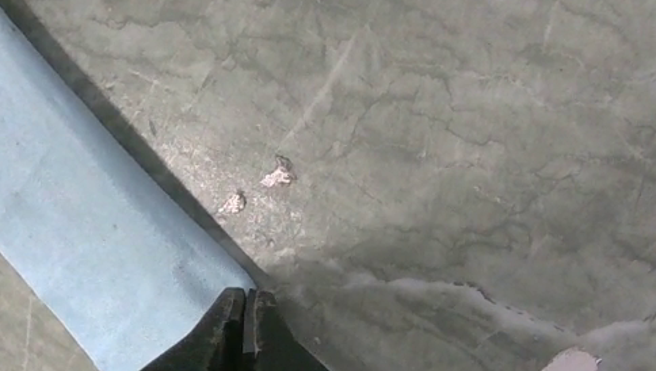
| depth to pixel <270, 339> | 10.2 cm |
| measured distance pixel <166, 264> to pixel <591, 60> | 11.3 cm |
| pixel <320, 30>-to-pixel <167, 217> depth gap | 2.2 cm |
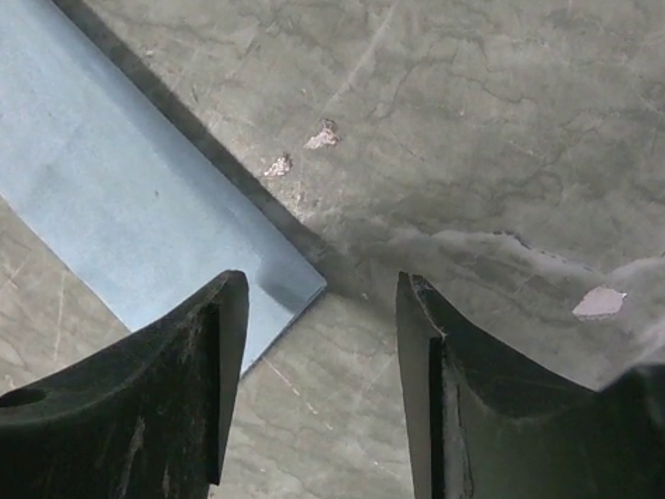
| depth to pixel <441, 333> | 10.0 cm |
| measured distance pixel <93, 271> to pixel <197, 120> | 6.3 cm |
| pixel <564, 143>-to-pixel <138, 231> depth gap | 4.7 cm |
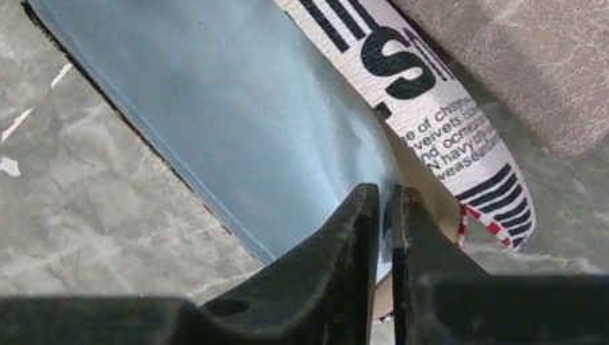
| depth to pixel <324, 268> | 9.1 cm |
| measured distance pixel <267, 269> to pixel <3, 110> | 17.7 cm |
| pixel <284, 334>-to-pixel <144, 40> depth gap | 13.7 cm |
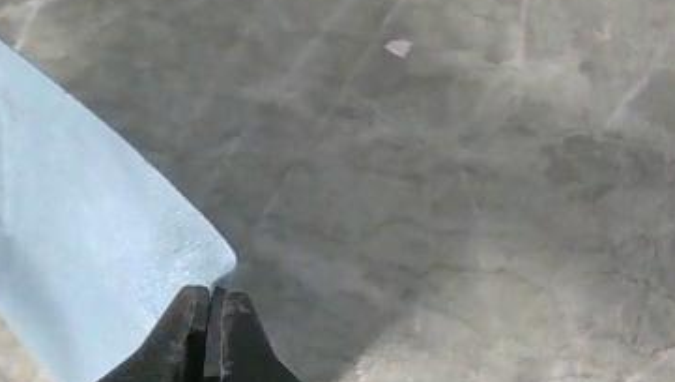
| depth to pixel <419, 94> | 19.3 cm |
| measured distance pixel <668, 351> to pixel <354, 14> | 10.2 cm |
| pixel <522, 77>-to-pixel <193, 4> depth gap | 3.2 cm |
